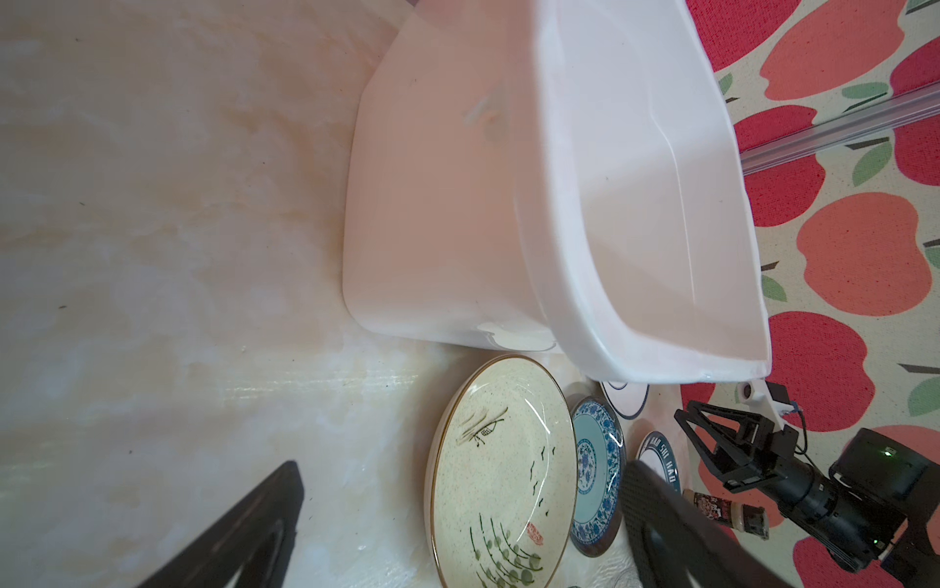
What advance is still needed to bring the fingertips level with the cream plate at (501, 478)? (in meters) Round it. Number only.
0.12

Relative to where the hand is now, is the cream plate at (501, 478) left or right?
right

